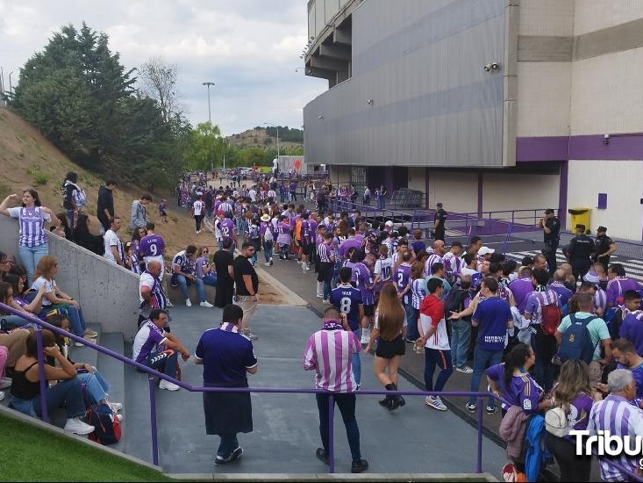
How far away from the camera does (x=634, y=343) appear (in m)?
7.41

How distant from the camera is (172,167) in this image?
129 feet

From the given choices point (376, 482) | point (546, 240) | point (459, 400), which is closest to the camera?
point (376, 482)

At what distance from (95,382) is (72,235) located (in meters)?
6.30

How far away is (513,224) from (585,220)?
14.5 feet

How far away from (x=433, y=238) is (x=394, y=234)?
23.7 feet

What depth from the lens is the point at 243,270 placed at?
34.4 feet

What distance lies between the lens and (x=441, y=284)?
28.1 feet

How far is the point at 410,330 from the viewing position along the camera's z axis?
11.5 meters

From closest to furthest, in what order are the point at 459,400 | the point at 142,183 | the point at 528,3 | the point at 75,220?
the point at 459,400, the point at 75,220, the point at 528,3, the point at 142,183

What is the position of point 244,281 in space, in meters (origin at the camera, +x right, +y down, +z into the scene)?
(-1.36, 0.70, 10.51)

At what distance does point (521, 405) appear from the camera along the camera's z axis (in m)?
5.63

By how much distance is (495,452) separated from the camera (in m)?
6.90

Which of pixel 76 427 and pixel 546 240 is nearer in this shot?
pixel 76 427

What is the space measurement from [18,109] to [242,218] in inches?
584

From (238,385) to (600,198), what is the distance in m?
20.1

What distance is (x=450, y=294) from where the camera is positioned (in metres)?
9.44

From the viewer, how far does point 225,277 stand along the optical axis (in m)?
11.1

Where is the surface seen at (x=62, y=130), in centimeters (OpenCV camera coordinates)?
(-1322, -567, 3010)

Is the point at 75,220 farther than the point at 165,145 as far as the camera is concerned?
No

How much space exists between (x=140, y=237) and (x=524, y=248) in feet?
43.0

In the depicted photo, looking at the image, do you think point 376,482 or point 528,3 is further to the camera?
point 528,3

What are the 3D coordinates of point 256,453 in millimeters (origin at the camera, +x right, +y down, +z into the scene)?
(-710, 2310, 6524)
